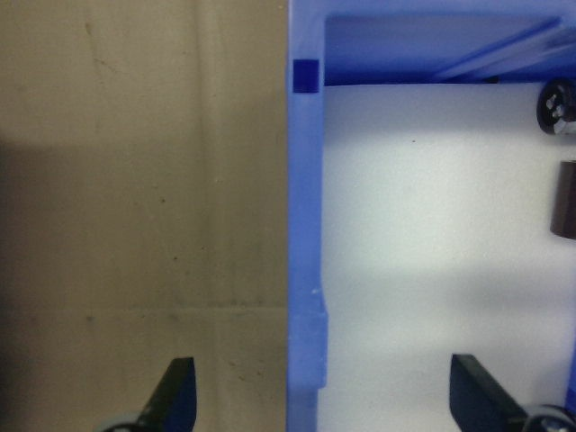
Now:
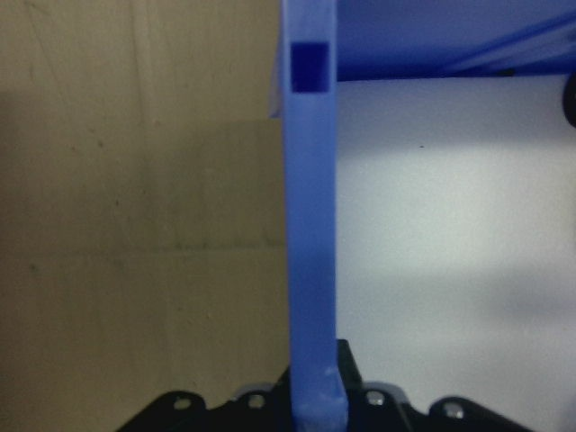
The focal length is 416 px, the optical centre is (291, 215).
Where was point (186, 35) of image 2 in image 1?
[253, 97]
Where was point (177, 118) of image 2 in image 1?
[240, 177]
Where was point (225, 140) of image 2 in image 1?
[286, 200]
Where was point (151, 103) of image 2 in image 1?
[215, 162]
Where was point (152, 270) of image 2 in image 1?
[207, 325]
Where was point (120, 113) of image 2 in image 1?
[183, 172]
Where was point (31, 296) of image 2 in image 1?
[85, 346]
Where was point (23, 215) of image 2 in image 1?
[83, 267]
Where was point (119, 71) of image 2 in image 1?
[184, 130]
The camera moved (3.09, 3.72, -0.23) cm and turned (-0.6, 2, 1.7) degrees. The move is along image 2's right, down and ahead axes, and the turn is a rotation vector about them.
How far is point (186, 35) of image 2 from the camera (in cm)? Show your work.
In image 1: (253, 97)
Lens distortion: small
Without the rotation = (253, 97) rotated by (0.6, -2, -1.7) degrees = (235, 93)
Disparity in y = 93 − 35 = 58 px
Pixels from centre = 93 − 215 = -122 px
Depth = (focal length × move down − pixels from centre × move ahead) ÷ disparity = (416 × 3.72 − (-122) × (-0.23)) ÷ 58 = (1547.52 − 28.06) ÷ 58 = 1519.46 ÷ 58 = 26.2 cm
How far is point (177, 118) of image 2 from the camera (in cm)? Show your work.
In image 1: (240, 177)
Lens distortion: small
Without the rotation = (240, 177) rotated by (0.6, -2, -1.7) degrees = (224, 174)
Disparity in y = 174 − 118 = 56 px
Pixels from centre = 174 − 215 = -41 px
Depth = (focal length × move down − pixels from centre × move ahead) ÷ disparity = (416 × 3.72 − (-41) × (-0.23)) ÷ 56 = (1547.52 − 9.43) ÷ 56 = 1538.09 ÷ 56 = 27.5 cm
